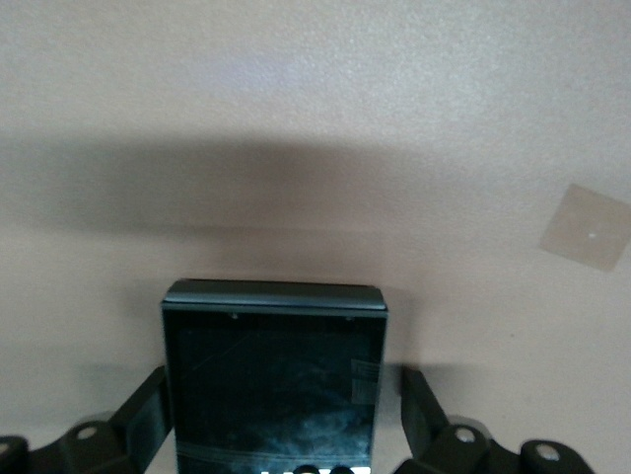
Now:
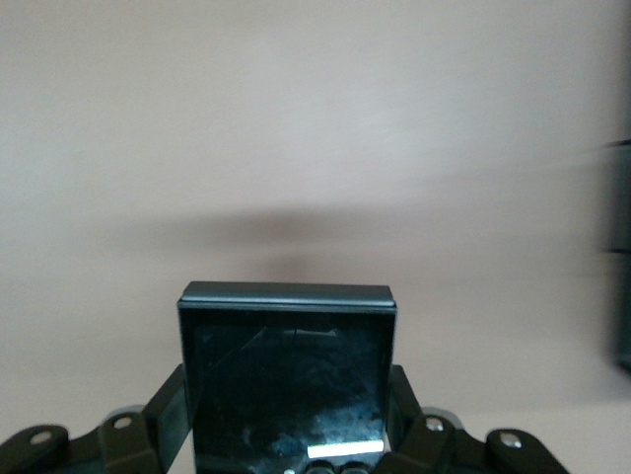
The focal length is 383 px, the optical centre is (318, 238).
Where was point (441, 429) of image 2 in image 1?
on the gripper
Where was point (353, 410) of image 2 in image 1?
moved
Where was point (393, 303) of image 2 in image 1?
moved
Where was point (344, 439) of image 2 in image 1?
moved
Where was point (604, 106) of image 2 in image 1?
out of view
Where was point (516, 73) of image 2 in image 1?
out of view
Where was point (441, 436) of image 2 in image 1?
on the gripper
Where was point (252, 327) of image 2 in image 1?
moved
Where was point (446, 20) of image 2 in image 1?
out of view
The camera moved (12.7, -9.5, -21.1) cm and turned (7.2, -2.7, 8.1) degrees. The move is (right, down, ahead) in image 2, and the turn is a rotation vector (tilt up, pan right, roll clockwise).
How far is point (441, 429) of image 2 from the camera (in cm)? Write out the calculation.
In image 1: it moves with the camera, so can't triangulate
Depth: about 10.6 cm
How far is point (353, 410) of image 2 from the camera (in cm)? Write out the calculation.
In image 1: it moved, so can't triangulate
Depth: about 14.4 cm
